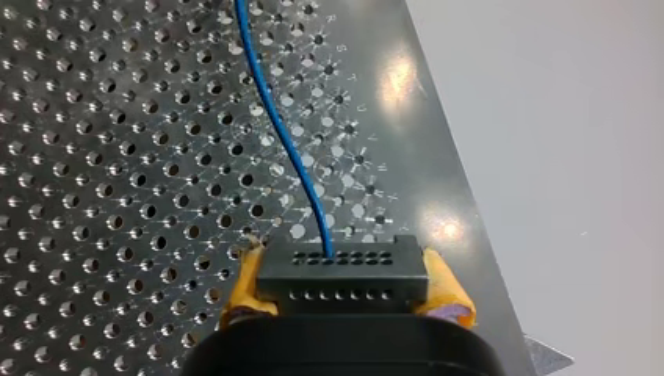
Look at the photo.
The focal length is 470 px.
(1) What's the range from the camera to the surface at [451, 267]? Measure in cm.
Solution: about 29.5 cm
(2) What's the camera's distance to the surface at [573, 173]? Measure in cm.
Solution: about 31.1 cm
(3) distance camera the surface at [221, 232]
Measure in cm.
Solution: about 28.5 cm
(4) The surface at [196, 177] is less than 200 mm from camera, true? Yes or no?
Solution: no
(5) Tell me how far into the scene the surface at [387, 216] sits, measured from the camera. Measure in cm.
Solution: about 29.4 cm
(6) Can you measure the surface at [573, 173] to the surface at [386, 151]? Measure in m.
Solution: about 0.126 m
